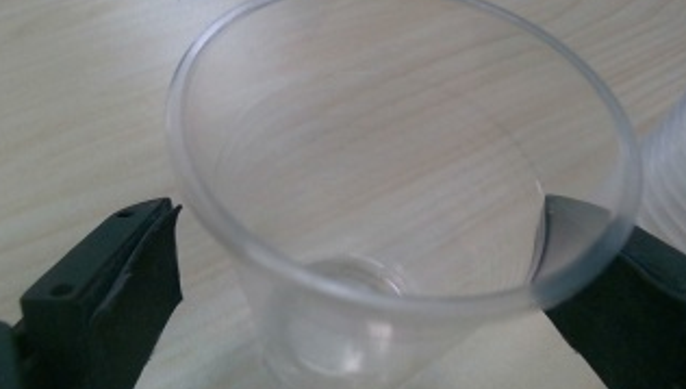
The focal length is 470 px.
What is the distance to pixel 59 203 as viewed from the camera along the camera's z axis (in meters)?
0.161

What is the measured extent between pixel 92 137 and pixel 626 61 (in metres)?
0.261

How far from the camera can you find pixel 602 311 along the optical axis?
0.081 m

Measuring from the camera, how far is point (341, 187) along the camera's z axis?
178 mm

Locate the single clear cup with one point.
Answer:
(394, 203)

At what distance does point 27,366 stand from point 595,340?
0.088 meters

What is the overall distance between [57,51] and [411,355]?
20.2 cm

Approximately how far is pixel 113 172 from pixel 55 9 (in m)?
0.117

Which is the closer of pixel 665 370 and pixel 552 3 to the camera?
pixel 665 370

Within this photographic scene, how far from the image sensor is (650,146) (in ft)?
0.476

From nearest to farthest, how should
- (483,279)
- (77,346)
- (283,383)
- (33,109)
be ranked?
1. (77,346)
2. (283,383)
3. (483,279)
4. (33,109)

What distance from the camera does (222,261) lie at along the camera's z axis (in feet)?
0.512

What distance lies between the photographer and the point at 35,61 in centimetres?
20.3

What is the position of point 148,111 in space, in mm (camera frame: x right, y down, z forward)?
(-82, -35, 193)

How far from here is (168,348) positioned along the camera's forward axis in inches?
5.41

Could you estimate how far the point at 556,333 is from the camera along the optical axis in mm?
156

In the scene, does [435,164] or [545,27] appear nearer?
[435,164]

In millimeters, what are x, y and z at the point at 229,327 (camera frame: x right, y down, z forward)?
(-35, 41, 144)
